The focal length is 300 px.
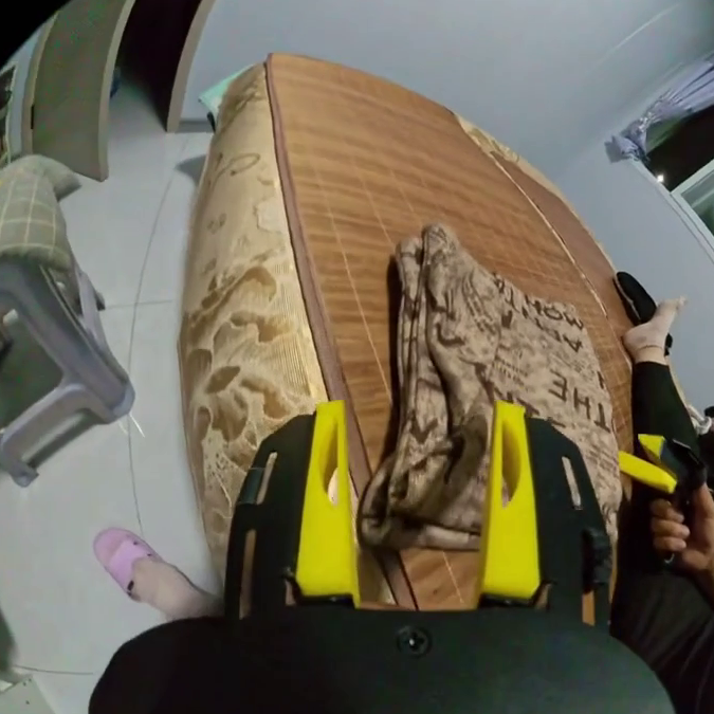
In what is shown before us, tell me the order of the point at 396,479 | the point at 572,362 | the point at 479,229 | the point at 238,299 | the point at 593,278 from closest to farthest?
the point at 396,479
the point at 238,299
the point at 572,362
the point at 479,229
the point at 593,278

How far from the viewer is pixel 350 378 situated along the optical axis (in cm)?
24.6

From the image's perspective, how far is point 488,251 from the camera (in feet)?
1.642

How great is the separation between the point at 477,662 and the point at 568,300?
752 millimetres

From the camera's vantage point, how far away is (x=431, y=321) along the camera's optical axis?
273 mm

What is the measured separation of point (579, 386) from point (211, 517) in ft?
1.489

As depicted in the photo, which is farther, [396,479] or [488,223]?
[488,223]

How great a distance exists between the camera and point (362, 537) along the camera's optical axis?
7.00 inches

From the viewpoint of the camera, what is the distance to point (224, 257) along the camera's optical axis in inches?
11.57

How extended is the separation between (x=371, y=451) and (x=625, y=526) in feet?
1.673

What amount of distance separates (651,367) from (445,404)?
83.3 cm

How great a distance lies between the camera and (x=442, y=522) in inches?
6.96

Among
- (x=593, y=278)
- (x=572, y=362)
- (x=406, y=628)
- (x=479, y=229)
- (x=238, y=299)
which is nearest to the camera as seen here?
(x=406, y=628)

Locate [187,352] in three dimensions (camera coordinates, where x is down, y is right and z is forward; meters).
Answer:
(-0.010, -0.176, 0.291)

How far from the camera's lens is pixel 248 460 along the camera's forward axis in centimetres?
20.3

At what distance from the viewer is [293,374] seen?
0.231m

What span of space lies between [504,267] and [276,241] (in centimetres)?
40.4

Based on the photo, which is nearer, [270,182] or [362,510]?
[362,510]

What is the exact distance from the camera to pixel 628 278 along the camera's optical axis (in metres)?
0.963

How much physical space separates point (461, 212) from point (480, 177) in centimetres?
35.2

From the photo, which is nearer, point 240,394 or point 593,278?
point 240,394

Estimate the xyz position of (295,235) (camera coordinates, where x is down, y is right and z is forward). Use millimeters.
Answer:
(-128, -67, 308)

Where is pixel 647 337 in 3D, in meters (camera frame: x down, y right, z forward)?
(-0.108, 0.900, 0.655)
